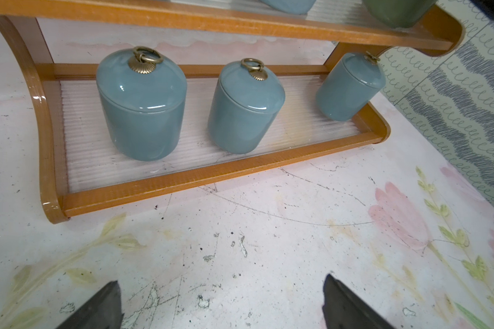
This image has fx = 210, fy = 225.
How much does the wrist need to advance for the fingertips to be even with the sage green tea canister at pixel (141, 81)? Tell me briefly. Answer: Approx. 4.8 in.
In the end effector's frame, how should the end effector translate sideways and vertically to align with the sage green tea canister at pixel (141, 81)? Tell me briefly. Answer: The gripper should go 2.6 in left and 2.9 in up.
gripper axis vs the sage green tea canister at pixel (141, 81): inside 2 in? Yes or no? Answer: no
